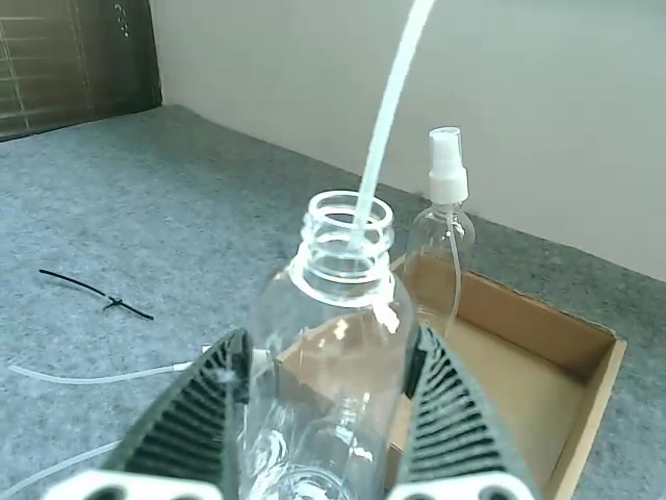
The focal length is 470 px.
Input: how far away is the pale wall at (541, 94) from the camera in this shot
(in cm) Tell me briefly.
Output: Approximately 41.7 centimetres.
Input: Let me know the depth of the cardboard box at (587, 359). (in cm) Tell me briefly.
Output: About 30.6 centimetres from the camera.
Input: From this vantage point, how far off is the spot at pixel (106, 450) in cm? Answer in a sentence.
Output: Its depth is about 25.0 centimetres.
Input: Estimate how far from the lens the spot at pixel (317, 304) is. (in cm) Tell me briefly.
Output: About 10.9 centimetres from the camera.
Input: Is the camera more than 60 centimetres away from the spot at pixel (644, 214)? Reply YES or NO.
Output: NO
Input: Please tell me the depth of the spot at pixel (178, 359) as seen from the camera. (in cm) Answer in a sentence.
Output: It's roughly 30.6 centimetres from the lens.
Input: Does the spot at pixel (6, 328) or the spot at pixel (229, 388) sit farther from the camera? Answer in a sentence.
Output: I think the spot at pixel (6, 328).
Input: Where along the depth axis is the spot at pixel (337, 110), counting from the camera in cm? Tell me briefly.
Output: Close to 55.1 centimetres.
